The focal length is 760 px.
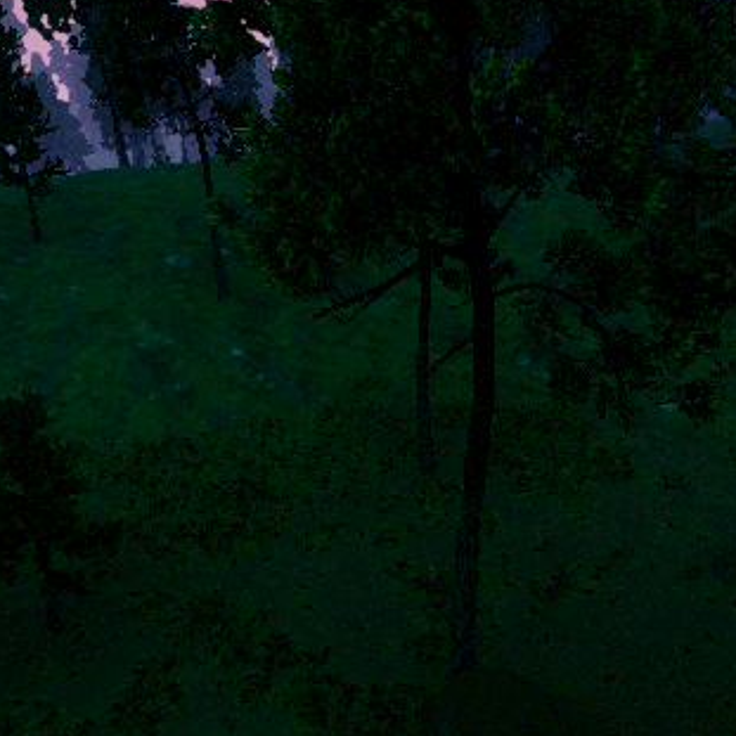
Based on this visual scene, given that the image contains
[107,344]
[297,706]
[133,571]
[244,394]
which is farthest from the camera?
[107,344]

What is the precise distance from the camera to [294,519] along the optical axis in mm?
33503

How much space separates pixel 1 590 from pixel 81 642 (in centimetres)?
527

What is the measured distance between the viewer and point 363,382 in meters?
42.3

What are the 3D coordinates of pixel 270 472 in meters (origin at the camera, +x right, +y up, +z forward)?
(-4.62, -5.09, 36.80)

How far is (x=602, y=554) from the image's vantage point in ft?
95.5

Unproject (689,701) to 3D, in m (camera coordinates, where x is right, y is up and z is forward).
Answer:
(9.80, -10.17, 22.34)

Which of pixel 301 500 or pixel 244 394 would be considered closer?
pixel 301 500

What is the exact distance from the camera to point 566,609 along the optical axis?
2676 centimetres

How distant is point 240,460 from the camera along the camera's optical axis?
37.8m

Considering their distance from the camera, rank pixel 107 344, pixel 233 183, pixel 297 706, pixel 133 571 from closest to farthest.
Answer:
pixel 297 706 < pixel 133 571 < pixel 107 344 < pixel 233 183

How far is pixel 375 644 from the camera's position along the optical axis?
26019 mm

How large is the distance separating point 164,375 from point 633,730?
30.8 metres

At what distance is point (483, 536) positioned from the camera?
30.5 metres

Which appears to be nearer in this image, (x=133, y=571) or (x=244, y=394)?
(x=133, y=571)

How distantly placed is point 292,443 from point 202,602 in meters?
10.8

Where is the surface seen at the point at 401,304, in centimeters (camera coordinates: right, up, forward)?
(232, 423, 5113)

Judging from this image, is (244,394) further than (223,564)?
Yes

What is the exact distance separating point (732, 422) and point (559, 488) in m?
10.6

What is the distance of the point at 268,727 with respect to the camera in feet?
75.4

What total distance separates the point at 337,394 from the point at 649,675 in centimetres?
2240

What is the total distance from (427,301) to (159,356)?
18723mm

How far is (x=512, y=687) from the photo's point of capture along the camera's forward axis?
70.9 feet
